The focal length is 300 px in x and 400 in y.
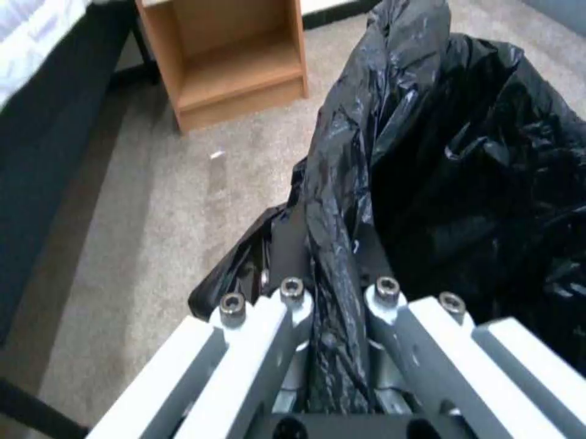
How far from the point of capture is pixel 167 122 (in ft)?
3.147

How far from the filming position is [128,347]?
53.8 centimetres

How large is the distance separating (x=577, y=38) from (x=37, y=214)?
4.431ft

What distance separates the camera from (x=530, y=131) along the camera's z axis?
0.180 m

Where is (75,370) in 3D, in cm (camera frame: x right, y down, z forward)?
(-39.1, 20.6, 52.9)

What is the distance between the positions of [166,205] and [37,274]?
0.304 metres

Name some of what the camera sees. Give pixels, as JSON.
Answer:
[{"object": "glossy black bag", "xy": [476, 158]}]

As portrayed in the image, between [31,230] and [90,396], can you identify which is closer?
[31,230]

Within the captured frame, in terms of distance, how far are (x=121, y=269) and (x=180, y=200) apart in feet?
0.592

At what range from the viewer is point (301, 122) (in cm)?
84.9

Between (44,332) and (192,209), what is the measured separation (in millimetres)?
341

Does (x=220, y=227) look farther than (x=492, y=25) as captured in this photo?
No

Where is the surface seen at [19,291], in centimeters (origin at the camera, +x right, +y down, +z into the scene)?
(-35.1, 7.1, 37.7)

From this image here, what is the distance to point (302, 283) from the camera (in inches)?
3.90

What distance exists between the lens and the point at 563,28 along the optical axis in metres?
0.911

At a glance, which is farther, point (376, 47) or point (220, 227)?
point (220, 227)

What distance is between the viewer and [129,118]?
101.2cm

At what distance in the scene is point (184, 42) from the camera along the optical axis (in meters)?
1.056
